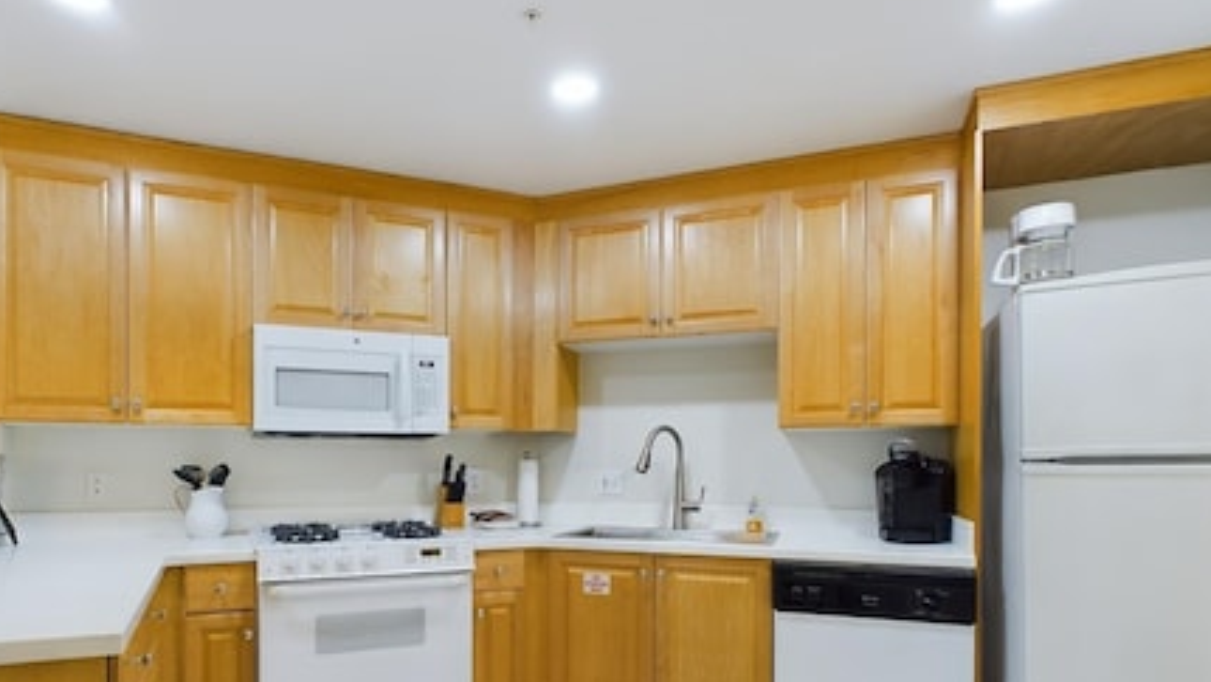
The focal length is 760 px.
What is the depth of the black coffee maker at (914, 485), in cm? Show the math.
Edges: (907, 440), (907, 544)
True size ~ 36.8 cm
Size in the image = 544 - 440 = 104 px
Distance = focal length * true size / size in the image = 760 * 36.8 / 104 = 268.9 cm
